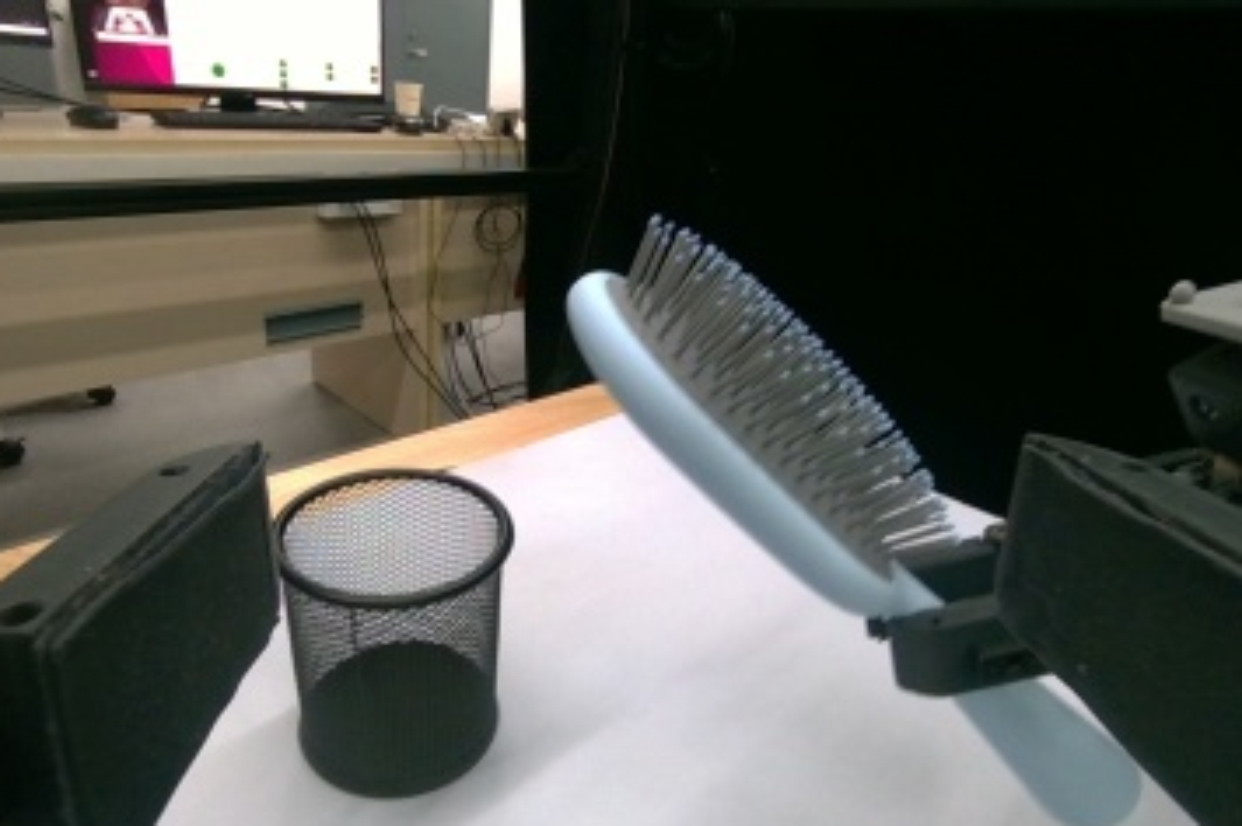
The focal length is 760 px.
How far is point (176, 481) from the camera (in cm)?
7.9
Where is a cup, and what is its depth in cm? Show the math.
Position in the image: (393, 533)
Edge pixels: (395, 470), (395, 796)
Apparent size = 796 - 470 = 326 px
Real size ≈ 12.6 cm
Depth = focal length × real size / apparent size = 760 × 12.6 / 326 = 29.4 cm
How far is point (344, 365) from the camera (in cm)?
204.4
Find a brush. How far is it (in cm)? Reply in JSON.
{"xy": [732, 390], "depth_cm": 17.6}
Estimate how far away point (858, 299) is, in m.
1.34
